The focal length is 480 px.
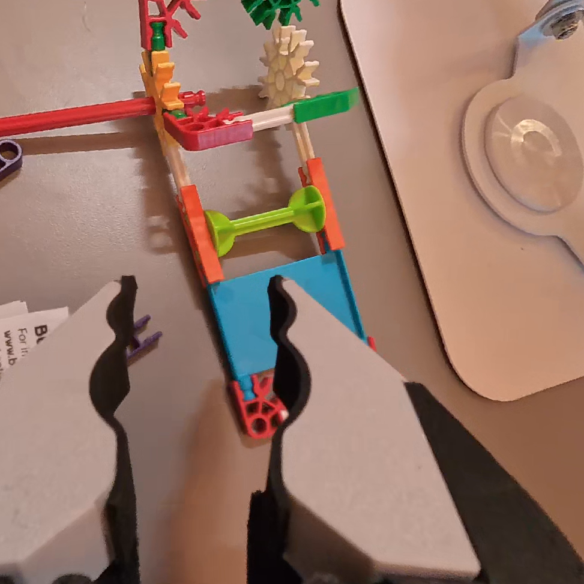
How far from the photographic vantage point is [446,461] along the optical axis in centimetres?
8.1

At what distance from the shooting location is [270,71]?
0.211 meters

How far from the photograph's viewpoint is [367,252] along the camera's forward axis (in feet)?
0.756

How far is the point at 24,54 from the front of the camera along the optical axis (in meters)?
0.178

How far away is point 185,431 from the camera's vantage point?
0.172 m

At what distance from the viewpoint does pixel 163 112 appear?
17.7cm

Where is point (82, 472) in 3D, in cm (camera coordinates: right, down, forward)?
(-3.2, 2.8, 6.8)

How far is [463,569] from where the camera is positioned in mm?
65

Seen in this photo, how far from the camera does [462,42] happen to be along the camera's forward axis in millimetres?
288

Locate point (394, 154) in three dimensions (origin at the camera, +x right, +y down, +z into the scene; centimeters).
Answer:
(4.4, -6.3, 24.8)

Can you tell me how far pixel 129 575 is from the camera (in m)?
0.147
